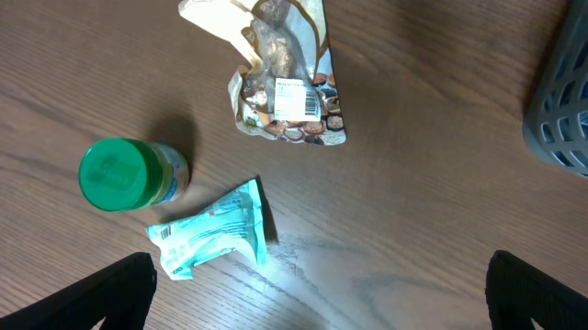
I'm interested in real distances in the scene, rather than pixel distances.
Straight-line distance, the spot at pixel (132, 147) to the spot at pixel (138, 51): 154 millimeters.
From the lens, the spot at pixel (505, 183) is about 302 millimeters away.
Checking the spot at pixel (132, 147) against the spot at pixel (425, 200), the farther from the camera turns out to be the spot at pixel (425, 200).
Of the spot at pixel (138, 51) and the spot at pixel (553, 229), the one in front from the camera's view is the spot at pixel (553, 229).
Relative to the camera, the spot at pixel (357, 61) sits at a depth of 320 millimeters.
